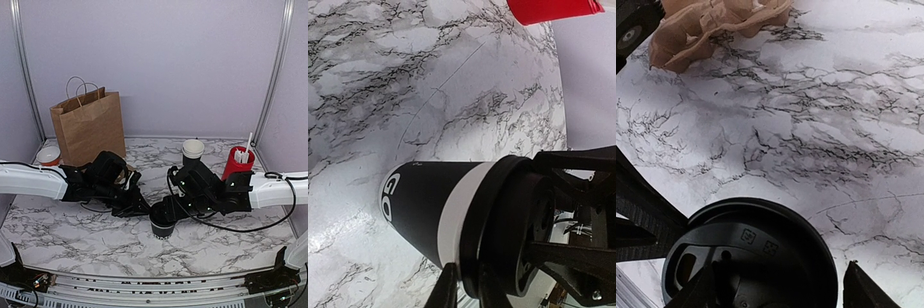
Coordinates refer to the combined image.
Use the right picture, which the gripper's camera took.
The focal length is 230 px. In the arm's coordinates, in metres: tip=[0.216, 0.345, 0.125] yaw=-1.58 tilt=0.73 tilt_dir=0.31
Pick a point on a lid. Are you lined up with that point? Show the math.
Lid: at (775, 257)
Where the gripper would land if lowered straight down: (779, 278)
Gap right in the picture ≈ 0.002 m
Gap up in the picture ≈ 0.012 m
Picture right, in the arm's axes = (cos(yaw), sin(yaw)) = (cos(-1.58), sin(-1.58)) = (-0.009, -1.000)
Picture up, in the arm's axes = (-sin(yaw), cos(yaw)) = (1.000, -0.009)
Move = gap right × picture right + gap up × picture up = 0.002 × (-0.009, -1.000) + 0.012 × (1.000, -0.009) = (0.012, -0.002) m
Target = tip + move = (0.216, 0.345) + (0.012, -0.002) = (0.228, 0.343) m
Distance to move = √(0.012² + (-0.002)²) = 0.012 m
Lined up (within 0.02 m)? 0.012 < 0.02, so yes
